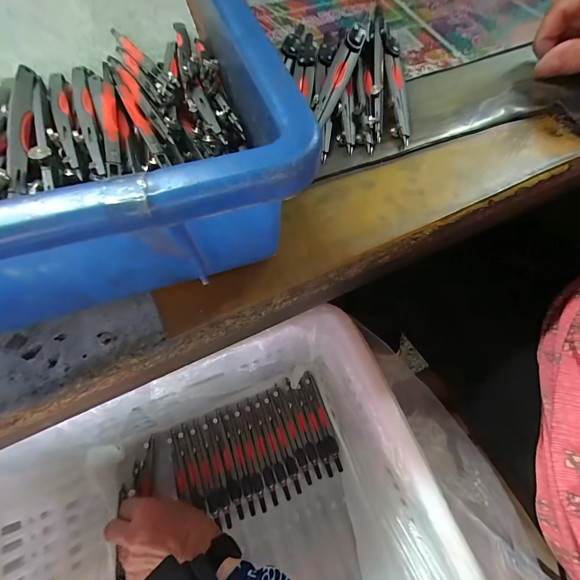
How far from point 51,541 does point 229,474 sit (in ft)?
0.600

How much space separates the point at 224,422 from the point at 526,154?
0.423 meters

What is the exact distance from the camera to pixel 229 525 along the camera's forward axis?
0.369m

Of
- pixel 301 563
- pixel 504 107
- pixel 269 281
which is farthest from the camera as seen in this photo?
pixel 301 563

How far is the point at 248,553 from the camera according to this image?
35.8 cm

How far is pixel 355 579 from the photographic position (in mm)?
352

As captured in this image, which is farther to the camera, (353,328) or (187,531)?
(187,531)

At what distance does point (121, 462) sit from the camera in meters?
0.389

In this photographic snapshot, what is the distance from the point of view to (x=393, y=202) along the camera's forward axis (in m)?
0.178

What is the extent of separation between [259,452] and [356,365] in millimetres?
233

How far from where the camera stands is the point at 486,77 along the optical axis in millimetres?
233

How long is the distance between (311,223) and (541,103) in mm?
197

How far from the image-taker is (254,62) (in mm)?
103

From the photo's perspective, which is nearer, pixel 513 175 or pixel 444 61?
pixel 513 175

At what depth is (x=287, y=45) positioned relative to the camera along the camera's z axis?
22.3 cm

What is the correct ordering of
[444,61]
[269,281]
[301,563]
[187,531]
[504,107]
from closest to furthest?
1. [269,281]
2. [504,107]
3. [444,61]
4. [187,531]
5. [301,563]

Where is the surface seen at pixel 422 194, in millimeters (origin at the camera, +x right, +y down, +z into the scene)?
(80, -57, 179)

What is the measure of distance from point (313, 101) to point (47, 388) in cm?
21.5

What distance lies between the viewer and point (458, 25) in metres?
0.263

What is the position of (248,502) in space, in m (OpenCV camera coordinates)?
(-0.054, 0.272, 0.379)

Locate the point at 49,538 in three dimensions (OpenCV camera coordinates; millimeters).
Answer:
(-223, 231, 276)

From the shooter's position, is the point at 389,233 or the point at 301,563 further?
the point at 301,563
